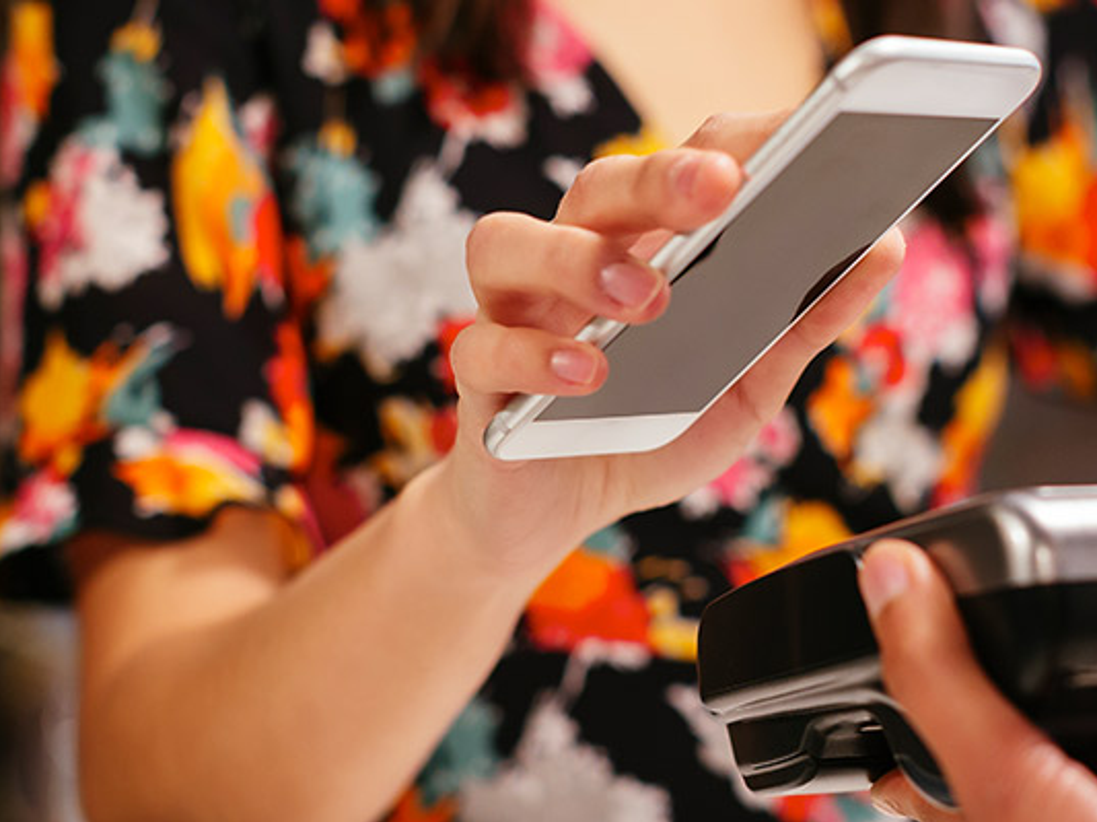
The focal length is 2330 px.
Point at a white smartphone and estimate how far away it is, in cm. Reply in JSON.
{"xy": [779, 242], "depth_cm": 46.8}
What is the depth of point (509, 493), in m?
0.570
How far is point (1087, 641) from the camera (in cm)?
40.7
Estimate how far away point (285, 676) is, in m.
0.688
